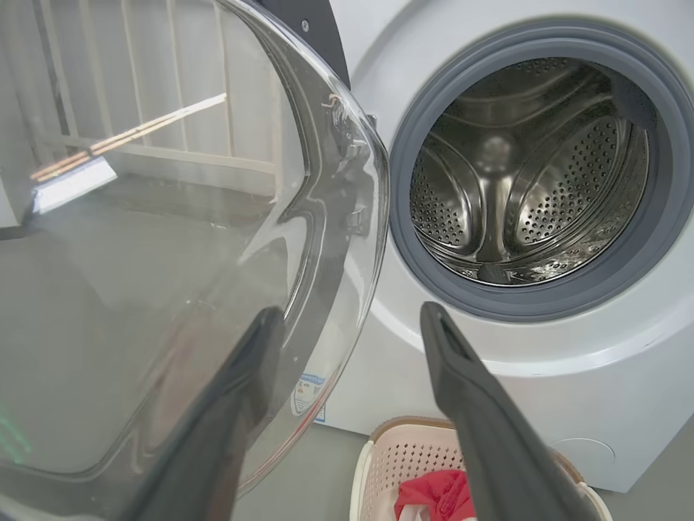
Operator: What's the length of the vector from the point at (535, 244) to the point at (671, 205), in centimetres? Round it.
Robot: 39 cm
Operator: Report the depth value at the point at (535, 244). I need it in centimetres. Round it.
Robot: 74 cm
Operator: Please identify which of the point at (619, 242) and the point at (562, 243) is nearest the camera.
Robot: the point at (619, 242)
